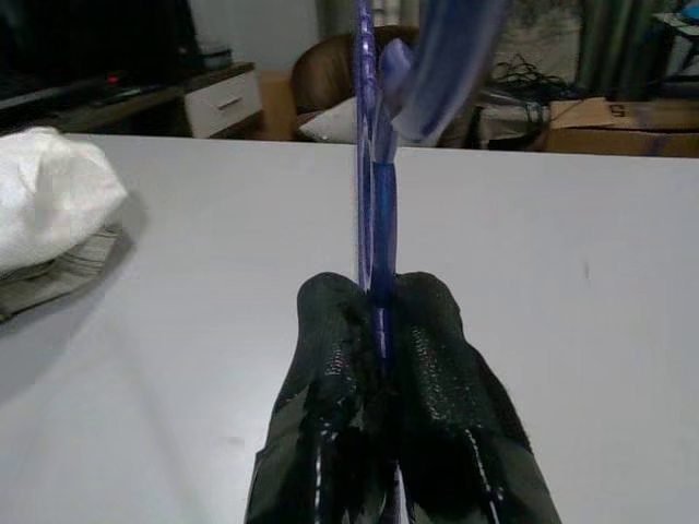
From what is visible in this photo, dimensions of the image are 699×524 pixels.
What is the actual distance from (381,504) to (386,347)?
0.079 feet

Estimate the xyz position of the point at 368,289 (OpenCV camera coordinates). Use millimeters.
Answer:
(4, 7, 95)

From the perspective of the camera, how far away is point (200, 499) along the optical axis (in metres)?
0.219

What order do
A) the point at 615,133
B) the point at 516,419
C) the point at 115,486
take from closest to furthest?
the point at 516,419
the point at 115,486
the point at 615,133

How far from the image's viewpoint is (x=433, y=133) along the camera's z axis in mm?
75

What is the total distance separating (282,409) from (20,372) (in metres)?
0.333

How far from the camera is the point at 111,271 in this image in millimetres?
412

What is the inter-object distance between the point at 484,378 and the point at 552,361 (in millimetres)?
239

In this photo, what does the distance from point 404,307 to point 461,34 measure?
1.82 inches

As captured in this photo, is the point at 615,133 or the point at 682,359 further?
the point at 615,133

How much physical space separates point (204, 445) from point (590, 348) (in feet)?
0.789

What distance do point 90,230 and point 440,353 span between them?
43.3cm

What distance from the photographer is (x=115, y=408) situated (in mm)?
273

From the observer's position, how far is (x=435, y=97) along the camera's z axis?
0.240 ft

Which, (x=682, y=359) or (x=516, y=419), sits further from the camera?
(x=682, y=359)

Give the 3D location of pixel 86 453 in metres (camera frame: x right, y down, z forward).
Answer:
(-0.147, 0.109, 0.247)

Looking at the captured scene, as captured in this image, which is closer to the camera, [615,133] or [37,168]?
[37,168]

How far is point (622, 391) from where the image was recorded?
0.253m

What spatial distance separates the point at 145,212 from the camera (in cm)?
51.4

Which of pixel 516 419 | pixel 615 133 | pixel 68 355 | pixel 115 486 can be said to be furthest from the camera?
pixel 615 133

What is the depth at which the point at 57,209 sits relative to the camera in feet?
1.251

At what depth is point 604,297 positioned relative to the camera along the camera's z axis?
0.326m

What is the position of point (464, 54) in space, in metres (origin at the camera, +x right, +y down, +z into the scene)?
(0.019, -0.033, 0.072)
